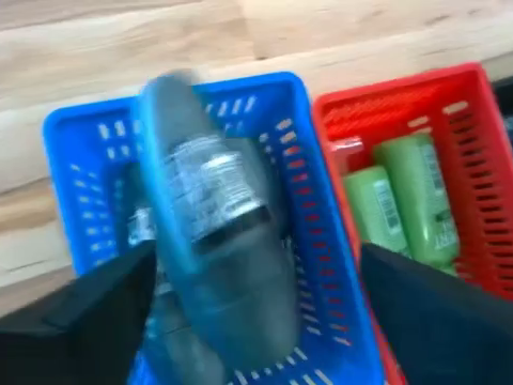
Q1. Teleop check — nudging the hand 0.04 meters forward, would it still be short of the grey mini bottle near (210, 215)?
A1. No

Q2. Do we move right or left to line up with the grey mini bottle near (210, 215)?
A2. Left

